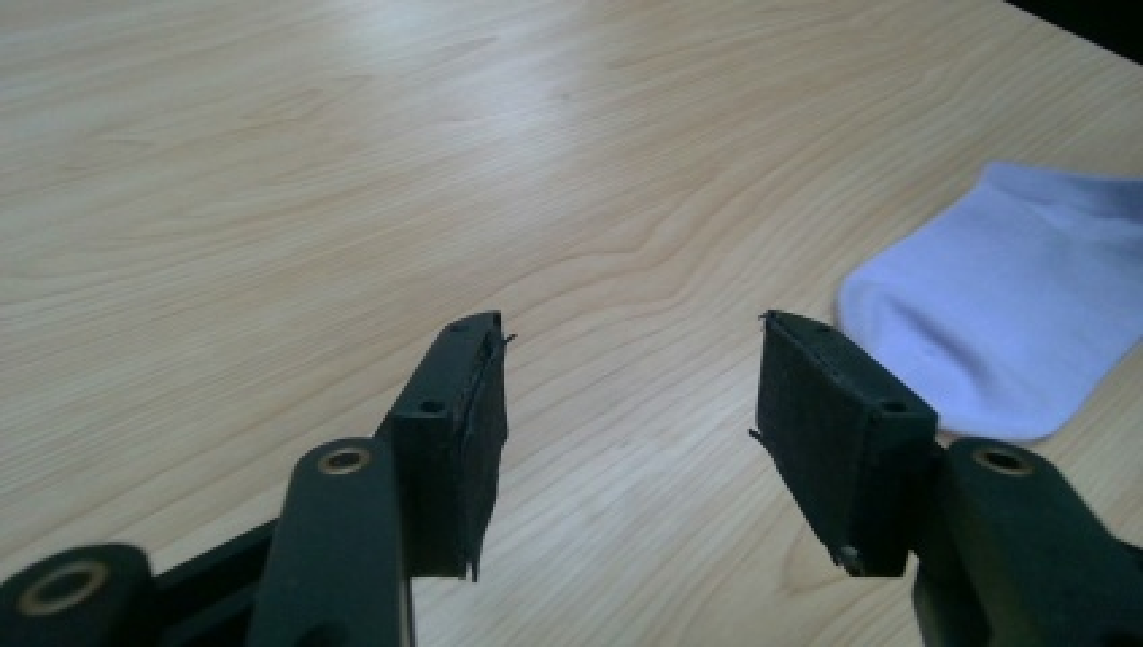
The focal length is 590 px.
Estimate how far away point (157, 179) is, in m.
0.233
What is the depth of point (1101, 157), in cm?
28.4
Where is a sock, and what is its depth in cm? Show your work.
Pixel: (993, 305)
Edge pixels: (949, 211), (1107, 370)
Span in the image = √((1107 − 949)² + (370 − 211)²) = 224 px
Physical span ≈ 8.3 cm
Distance from the camera = focal length × physical span ÷ span in the image = 590 × 8.3 ÷ 224 = 21.9 cm
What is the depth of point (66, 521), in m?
0.156
